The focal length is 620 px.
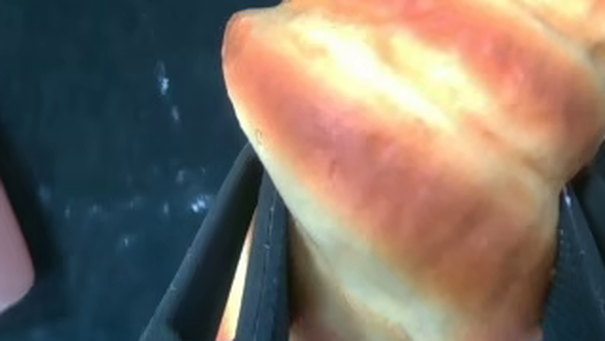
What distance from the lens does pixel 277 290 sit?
0.285ft

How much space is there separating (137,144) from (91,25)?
0.117 feet

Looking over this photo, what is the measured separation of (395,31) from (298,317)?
0.049 meters

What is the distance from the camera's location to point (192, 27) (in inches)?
6.77

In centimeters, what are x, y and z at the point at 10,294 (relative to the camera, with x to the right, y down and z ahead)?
(-8.5, 3.6, 18.8)

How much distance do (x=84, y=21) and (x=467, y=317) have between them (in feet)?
0.457

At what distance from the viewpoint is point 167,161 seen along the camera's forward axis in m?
0.183

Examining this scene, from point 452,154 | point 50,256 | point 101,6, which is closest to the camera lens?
point 452,154

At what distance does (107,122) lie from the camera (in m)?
0.186

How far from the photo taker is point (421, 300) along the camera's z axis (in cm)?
9.1

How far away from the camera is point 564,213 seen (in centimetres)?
9.4

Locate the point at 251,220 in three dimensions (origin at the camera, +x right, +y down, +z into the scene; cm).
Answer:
(-0.8, 0.8, 10.1)

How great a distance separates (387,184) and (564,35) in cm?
3.7

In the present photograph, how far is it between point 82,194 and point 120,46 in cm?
4.7

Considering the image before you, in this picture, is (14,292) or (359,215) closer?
(359,215)

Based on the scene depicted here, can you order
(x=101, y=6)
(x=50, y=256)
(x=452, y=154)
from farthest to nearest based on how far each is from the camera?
(x=50, y=256), (x=101, y=6), (x=452, y=154)

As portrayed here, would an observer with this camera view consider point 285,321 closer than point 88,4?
Yes

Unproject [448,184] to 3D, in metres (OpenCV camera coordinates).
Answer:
(0.021, 0.002, 0.088)

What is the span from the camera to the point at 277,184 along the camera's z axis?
0.097m

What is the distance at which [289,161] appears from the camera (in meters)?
0.094

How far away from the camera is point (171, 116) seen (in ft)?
0.590

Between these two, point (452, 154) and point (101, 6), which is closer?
point (452, 154)
